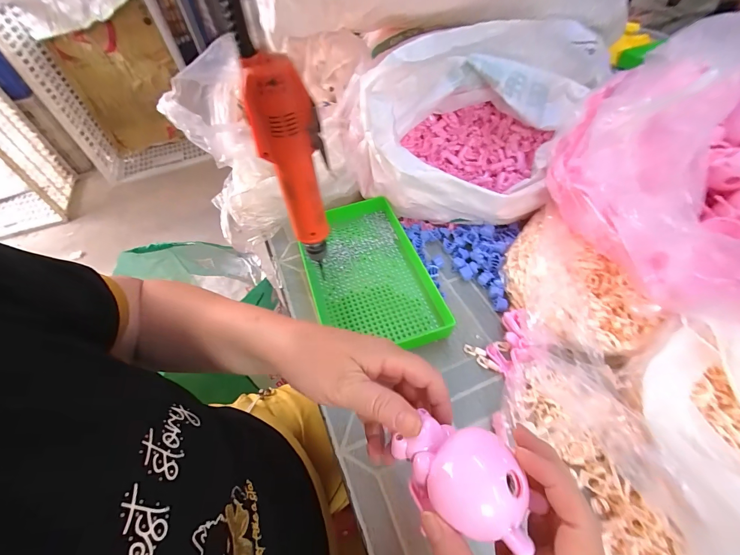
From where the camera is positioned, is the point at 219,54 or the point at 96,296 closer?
the point at 96,296

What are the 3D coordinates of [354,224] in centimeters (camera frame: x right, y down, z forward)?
(-2.5, -8.3, 50.9)

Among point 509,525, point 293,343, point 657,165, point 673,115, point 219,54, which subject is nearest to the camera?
point 509,525

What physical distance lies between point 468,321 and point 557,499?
24.0 cm

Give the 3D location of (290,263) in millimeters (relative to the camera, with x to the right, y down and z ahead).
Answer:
(-120, -20, 484)

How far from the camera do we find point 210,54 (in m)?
0.541

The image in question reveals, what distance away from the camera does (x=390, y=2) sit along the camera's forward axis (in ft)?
1.731

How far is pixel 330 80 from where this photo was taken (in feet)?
2.092

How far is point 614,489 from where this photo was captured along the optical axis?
0.923 feet

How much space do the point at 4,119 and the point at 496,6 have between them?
2180 mm

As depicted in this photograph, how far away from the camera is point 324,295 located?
1.423 ft

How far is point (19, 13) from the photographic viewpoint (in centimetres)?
139.2

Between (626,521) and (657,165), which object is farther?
(657,165)

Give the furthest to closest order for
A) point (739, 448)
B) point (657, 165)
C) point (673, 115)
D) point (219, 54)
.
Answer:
point (219, 54), point (657, 165), point (673, 115), point (739, 448)

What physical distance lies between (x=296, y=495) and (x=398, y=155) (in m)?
0.434

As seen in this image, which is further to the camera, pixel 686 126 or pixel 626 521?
pixel 686 126

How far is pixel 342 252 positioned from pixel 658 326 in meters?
0.371

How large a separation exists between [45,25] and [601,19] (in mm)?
2208

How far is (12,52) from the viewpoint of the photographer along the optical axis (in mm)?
1363

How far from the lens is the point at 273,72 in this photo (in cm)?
20.0

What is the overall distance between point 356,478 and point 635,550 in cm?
23.1

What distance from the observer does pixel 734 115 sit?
37.8 centimetres

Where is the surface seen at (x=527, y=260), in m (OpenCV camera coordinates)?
(0.197, -0.022, 0.402)
